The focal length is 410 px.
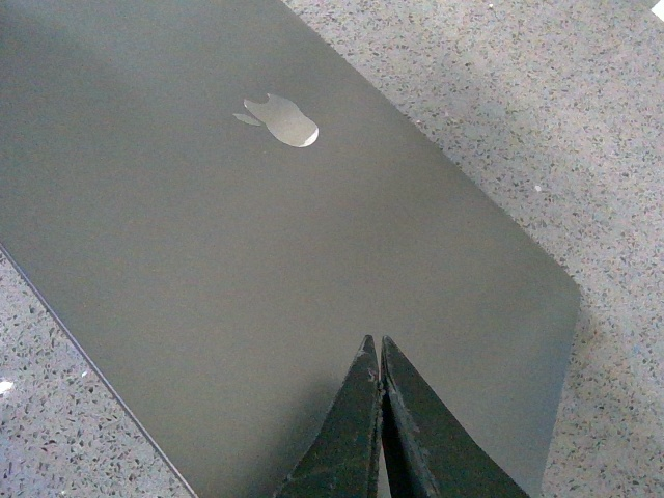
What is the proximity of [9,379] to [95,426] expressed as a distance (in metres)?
0.049

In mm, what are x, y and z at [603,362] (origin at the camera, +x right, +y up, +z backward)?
(152, -61, -229)

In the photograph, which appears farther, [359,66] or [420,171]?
[359,66]

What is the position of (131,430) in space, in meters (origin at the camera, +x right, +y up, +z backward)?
(-0.097, -0.085, -0.198)

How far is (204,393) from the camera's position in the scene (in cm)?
12.2

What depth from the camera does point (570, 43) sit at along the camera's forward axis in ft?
0.950

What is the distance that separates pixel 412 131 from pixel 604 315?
0.156m

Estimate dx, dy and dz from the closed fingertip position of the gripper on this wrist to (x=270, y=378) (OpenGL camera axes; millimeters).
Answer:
(-26, -14, -23)

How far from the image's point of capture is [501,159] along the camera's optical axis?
260 millimetres

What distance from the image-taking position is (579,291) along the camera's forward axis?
0.767ft

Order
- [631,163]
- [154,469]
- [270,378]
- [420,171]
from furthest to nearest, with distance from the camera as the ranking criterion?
[631,163] > [420,171] > [154,469] > [270,378]

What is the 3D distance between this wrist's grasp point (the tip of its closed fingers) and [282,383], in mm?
36

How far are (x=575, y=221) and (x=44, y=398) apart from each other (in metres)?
0.308

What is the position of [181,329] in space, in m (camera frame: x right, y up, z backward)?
(-0.047, -0.024, -0.129)

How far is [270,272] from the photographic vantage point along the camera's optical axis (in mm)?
140

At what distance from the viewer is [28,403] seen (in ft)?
0.650

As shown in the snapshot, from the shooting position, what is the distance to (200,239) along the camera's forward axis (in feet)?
0.455

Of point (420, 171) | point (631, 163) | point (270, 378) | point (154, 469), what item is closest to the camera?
point (270, 378)

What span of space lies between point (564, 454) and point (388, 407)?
0.188m

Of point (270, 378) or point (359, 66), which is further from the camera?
point (359, 66)

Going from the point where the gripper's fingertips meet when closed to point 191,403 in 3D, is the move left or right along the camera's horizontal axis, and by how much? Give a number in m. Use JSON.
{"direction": "left", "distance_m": 0.049}

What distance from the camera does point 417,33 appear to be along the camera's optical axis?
281 mm

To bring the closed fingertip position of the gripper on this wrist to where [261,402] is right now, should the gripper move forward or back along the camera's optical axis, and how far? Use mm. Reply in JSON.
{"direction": "forward", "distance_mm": 20}

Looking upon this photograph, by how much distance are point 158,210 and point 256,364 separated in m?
0.063

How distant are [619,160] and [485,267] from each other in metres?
0.132

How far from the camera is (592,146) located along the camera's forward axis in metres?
0.268
